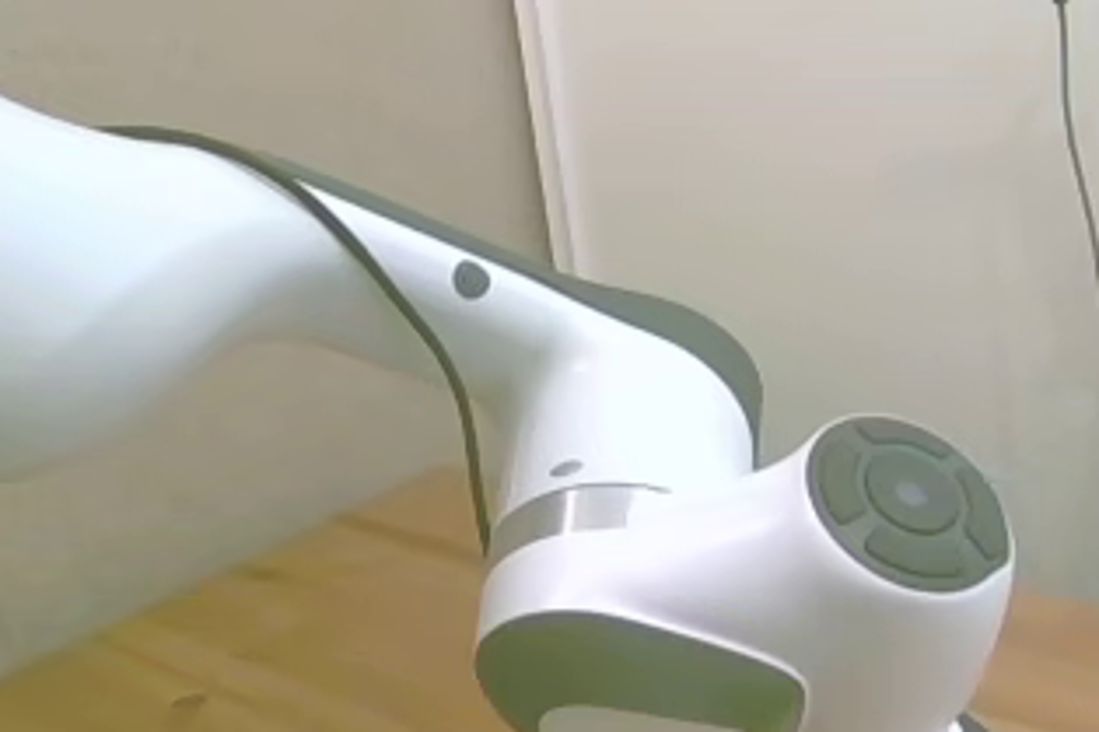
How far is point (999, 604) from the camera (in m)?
0.436
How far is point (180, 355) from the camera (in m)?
0.397
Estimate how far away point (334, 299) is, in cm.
47.5
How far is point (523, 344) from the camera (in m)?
0.509
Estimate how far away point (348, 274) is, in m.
0.468
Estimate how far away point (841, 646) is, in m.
0.432
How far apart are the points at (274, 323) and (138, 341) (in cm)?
9.1
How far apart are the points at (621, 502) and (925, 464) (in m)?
0.101
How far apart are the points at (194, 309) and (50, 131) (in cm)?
6.3
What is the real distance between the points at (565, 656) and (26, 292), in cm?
19.3
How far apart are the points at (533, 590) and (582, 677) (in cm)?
3.2
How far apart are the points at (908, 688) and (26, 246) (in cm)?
29.4
